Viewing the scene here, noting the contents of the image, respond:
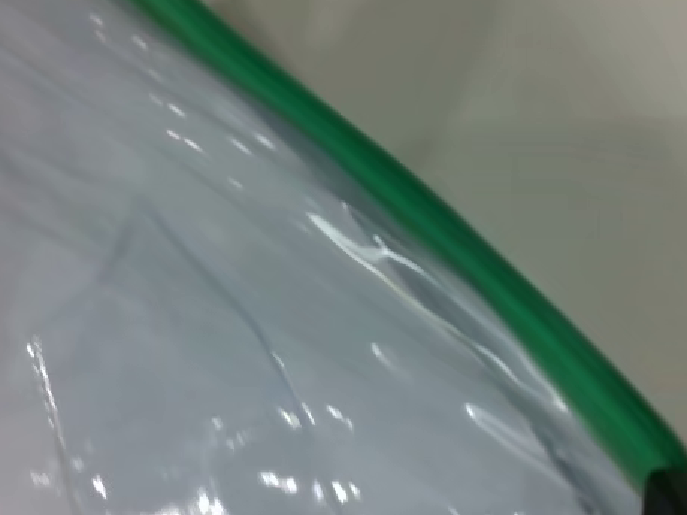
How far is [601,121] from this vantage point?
0.649ft

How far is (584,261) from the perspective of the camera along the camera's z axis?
18.6 cm

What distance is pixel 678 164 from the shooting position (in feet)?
0.613

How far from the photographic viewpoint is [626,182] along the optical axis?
0.623ft

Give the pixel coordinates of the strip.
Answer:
(393, 184)

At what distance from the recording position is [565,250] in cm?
18.9

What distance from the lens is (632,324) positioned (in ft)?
0.579

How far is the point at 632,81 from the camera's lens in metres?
0.199

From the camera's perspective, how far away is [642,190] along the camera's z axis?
18.7 centimetres
